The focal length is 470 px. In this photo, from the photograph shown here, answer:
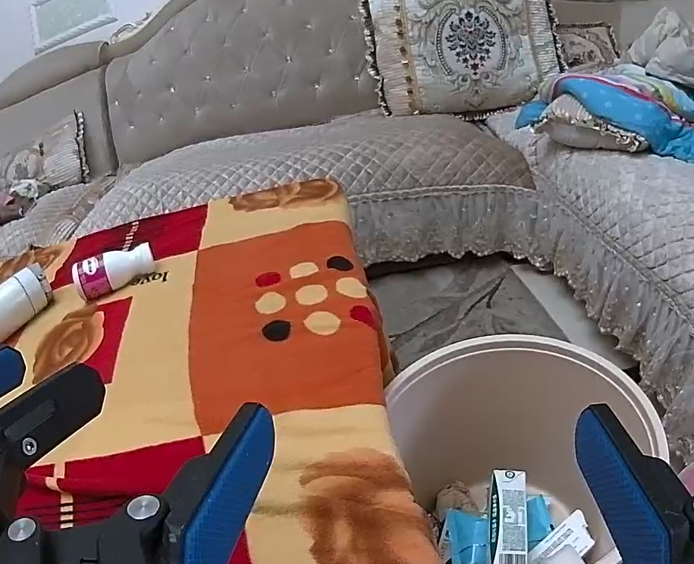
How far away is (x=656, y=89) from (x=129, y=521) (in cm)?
123.1

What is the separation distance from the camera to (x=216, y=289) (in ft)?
1.620

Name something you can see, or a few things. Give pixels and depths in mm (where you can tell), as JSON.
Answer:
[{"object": "beige trash bin", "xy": [634, 426]}, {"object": "green-white carton", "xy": [507, 521], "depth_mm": 387}, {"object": "pink-label bottle", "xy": [112, 271], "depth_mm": 522}, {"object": "cylinder", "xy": [1, 312]}]

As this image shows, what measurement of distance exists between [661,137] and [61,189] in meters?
2.025

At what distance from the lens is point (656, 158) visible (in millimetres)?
857

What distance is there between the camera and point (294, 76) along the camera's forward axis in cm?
157.3

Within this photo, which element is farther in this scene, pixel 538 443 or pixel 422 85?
pixel 422 85

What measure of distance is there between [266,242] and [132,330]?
0.653 feet

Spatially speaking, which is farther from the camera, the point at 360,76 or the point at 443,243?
the point at 360,76

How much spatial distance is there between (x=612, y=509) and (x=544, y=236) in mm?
1212

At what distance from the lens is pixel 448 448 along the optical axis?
1.650 feet

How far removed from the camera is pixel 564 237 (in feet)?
3.506

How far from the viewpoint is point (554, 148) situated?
1.124m

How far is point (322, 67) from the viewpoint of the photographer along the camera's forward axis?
5.125 ft

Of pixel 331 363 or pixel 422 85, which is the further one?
pixel 422 85

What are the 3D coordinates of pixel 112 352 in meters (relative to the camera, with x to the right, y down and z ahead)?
(-0.239, 0.069, 0.427)

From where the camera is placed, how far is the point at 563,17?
153.4 cm

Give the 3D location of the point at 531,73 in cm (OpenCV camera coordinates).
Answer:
(62.1, -73.8, 143.1)
